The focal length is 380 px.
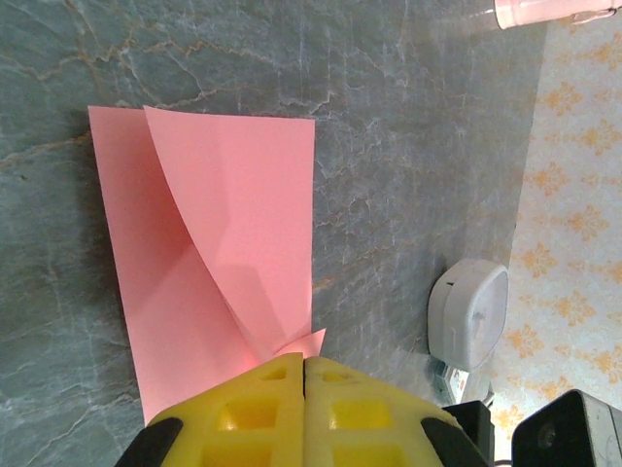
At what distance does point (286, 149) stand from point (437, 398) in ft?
1.156

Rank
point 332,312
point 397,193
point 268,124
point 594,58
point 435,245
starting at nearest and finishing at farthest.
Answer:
1. point 268,124
2. point 332,312
3. point 397,193
4. point 435,245
5. point 594,58

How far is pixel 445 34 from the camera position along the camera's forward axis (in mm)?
294

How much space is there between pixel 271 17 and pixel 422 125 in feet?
0.535

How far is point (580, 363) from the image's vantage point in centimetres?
60.9

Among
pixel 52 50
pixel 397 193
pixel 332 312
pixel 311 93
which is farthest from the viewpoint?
pixel 397 193

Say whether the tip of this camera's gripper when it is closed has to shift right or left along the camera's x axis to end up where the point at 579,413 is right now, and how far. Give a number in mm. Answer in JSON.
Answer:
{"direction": "right", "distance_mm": 97}

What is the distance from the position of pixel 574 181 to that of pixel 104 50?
73.1 centimetres

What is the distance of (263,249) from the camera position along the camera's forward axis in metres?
0.163

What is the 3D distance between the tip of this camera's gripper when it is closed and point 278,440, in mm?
36

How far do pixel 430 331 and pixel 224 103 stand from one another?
0.283 m

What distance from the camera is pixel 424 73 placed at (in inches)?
10.73

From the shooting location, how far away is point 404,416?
6.4cm

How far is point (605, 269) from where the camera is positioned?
0.599m

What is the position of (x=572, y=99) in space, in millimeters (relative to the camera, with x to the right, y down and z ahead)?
(454, -229, 645)

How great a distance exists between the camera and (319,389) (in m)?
0.074

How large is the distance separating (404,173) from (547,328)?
1.773 feet

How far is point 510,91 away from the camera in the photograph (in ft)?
1.595

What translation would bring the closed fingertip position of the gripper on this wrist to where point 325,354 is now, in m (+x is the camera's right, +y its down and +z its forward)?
(0.009, 0.033, 0.123)

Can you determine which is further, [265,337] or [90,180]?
[265,337]

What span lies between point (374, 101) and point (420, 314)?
191mm

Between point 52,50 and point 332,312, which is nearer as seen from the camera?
point 52,50

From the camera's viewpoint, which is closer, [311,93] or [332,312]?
[311,93]

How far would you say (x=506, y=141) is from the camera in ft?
1.645

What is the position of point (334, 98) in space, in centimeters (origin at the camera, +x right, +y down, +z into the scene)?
(1.4, -6.8, 19.3)

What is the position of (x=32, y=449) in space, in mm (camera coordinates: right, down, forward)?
(-76, 59, 105)

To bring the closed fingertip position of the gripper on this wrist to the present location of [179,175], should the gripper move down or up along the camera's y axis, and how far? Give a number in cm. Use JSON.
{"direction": "up", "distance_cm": 5.4}
